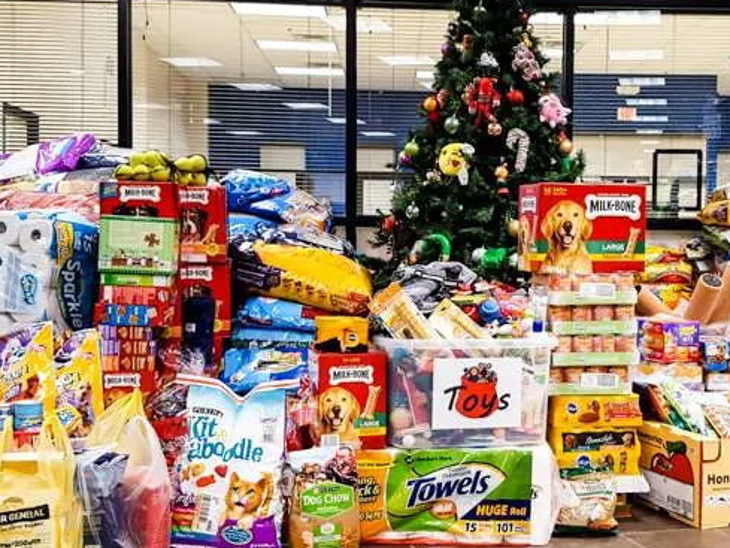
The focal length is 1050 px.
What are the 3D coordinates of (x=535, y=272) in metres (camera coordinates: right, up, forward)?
(0.68, 0.01, 4.17)

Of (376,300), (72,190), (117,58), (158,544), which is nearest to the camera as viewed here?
(158,544)

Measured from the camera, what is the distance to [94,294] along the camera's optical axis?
4413mm

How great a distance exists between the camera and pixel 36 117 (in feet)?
20.1

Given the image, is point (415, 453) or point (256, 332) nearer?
point (415, 453)

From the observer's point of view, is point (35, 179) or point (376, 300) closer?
point (376, 300)

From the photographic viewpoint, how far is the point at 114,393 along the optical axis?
13.2 ft

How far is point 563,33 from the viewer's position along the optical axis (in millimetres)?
6018

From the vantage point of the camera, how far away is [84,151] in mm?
5284

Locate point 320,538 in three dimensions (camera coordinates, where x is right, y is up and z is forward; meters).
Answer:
(-0.14, -0.87, 3.50)

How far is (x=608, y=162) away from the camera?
6.08 m

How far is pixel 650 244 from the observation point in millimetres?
6045

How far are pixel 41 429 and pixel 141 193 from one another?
105 cm

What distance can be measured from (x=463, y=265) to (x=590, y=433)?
1.14 metres

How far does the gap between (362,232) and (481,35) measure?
4.86 feet

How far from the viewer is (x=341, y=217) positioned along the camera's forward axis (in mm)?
6050

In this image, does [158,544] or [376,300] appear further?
[376,300]

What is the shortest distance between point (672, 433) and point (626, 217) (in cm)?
86

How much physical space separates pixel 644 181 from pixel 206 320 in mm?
2992

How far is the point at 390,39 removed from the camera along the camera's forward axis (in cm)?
609

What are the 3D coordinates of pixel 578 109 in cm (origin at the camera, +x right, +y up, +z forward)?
(125, 96, 609)

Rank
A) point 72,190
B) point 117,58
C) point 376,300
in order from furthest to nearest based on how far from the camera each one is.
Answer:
point 117,58
point 72,190
point 376,300

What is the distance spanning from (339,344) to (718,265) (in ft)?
8.21
